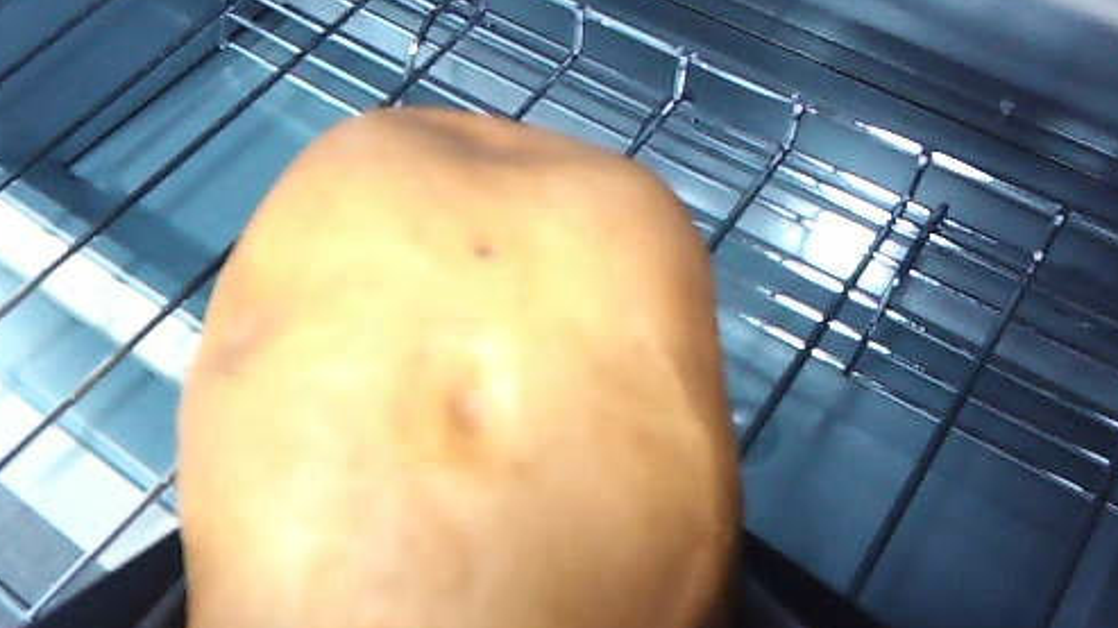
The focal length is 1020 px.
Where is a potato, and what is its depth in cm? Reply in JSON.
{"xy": [459, 465], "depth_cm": 8.3}
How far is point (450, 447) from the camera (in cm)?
8.3
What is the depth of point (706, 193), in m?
0.277
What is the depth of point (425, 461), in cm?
8.2
